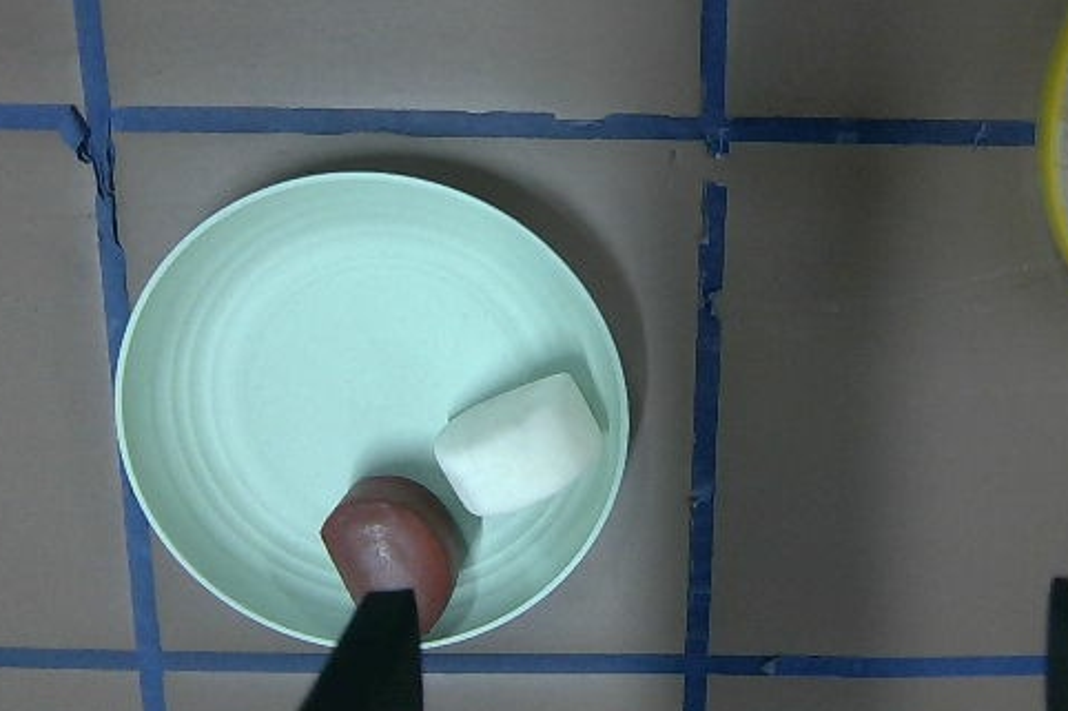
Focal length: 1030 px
[request] Jaw opening for the white bun at pixel <517, 446> in cm?
[reply] I'd put it at 6 cm.
[request] What's the distance between the white bun at pixel <517, 446> and the brown bun at pixel <393, 541> in cm?
[reply] Roughly 6 cm.
[request] Tell me how far into the scene the brown bun at pixel <393, 541> sits, measured from the camera. [cm]
[reply] 40 cm or so.
[request] So how far away from us is the white bun at pixel <517, 446> in this picture in cm?
[reply] Close to 39 cm.
